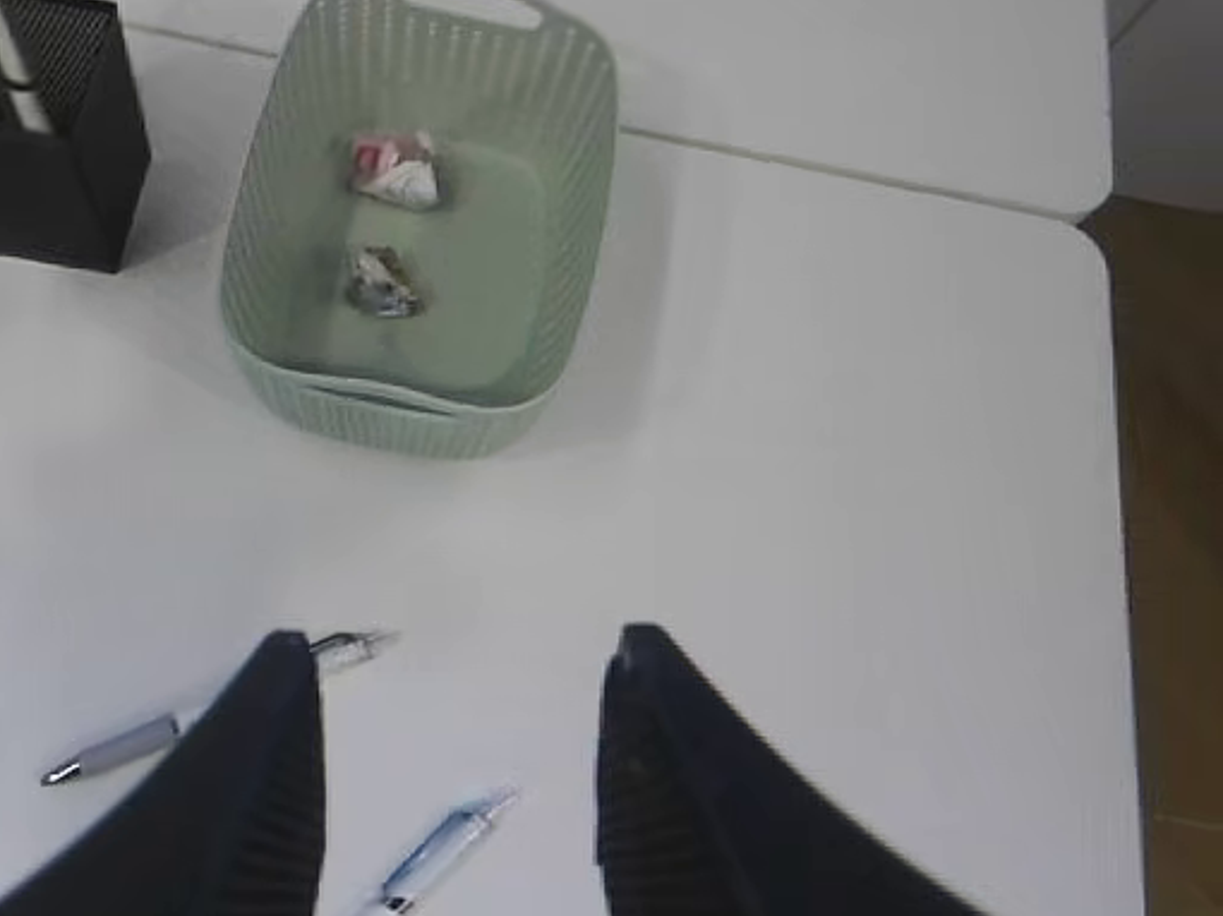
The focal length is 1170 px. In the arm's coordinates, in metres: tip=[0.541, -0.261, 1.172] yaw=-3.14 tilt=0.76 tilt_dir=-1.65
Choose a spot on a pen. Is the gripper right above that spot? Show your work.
Pen: pixel (344, 651)
Where the gripper would land: (364, 779)
Error right in the image ≈ -0.010 m
Error up in the image ≈ 0.052 m
Image right, in the arm's axes = (cos(yaw), sin(yaw)) = (cos(-3.14), sin(-3.14)) = (-1.000, -0.002)
Image up, in the arm's axes = (-sin(yaw), cos(yaw)) = (0.002, -1.000)
Move = error right × image right + error up × image up = -0.010 × (-1.000, -0.002) + 0.052 × (0.002, -1.000) = (0.010, -0.052) m
New position = tip + move = (0.541, -0.261) + (0.010, -0.052) = (0.551, -0.313) m
Length of the move = √(0.010² + (-0.052)²) = 0.053 m
Lined up (within 0.02 m)? 0.053 ≥ 0.02, so no
